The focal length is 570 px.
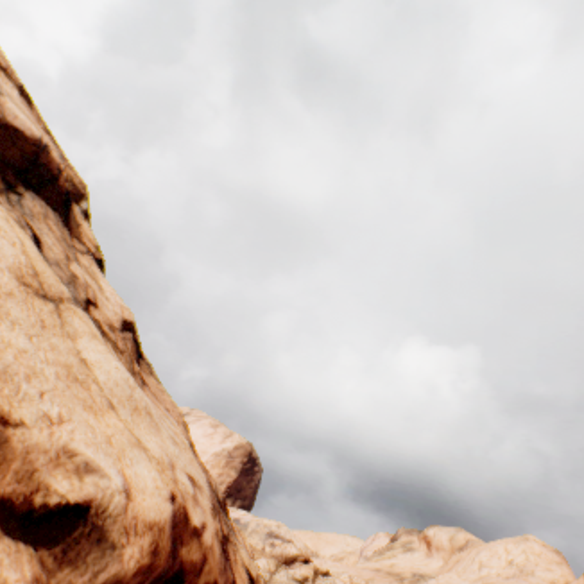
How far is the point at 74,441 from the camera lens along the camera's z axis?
5684 millimetres

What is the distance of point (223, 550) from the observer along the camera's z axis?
335 inches

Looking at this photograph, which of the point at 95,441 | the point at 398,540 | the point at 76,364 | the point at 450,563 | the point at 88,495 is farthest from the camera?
the point at 398,540

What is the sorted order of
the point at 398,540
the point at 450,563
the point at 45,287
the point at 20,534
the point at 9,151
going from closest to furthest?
the point at 20,534 < the point at 45,287 < the point at 9,151 < the point at 450,563 < the point at 398,540

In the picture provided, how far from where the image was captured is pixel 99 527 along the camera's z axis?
5430 mm

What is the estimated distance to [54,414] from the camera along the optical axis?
223 inches

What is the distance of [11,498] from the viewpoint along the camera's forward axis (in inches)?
192

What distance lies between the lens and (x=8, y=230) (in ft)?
24.1

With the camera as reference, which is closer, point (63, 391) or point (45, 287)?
point (63, 391)

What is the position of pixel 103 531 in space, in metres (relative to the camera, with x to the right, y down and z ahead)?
(-1.60, 2.14, 5.44)

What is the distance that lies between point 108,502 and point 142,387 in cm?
435

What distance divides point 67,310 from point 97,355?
0.67m

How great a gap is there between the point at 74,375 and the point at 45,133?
6.54m

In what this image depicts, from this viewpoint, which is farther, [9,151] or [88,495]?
[9,151]

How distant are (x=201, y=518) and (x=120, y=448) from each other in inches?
74.2

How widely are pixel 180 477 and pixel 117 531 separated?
2076mm

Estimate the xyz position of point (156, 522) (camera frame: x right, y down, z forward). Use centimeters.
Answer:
(-131, 239, 620)

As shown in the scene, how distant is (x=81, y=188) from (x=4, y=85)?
2.65 meters

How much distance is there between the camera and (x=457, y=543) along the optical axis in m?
52.0

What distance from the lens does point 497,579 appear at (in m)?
32.0

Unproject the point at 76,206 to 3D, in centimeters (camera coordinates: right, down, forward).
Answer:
(-424, -172, 1284)

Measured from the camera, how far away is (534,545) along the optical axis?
121 feet

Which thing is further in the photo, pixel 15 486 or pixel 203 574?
pixel 203 574
